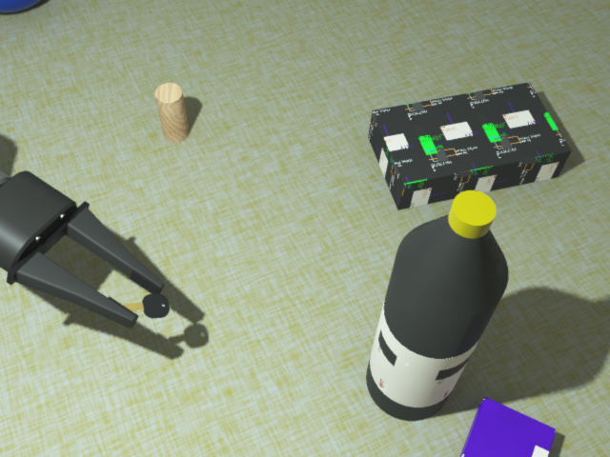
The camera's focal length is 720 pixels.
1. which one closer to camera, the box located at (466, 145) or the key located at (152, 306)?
The key.
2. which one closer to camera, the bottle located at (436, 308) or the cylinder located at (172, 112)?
The bottle.
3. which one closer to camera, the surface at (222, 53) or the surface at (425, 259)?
The surface at (425, 259).
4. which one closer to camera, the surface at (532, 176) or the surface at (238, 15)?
The surface at (532, 176).
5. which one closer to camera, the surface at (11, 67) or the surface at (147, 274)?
The surface at (147, 274).
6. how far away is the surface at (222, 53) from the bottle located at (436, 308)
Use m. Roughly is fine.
Roughly 0.61 meters.
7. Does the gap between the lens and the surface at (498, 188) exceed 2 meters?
No.
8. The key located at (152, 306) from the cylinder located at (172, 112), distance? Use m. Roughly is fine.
Roughly 0.31 meters.
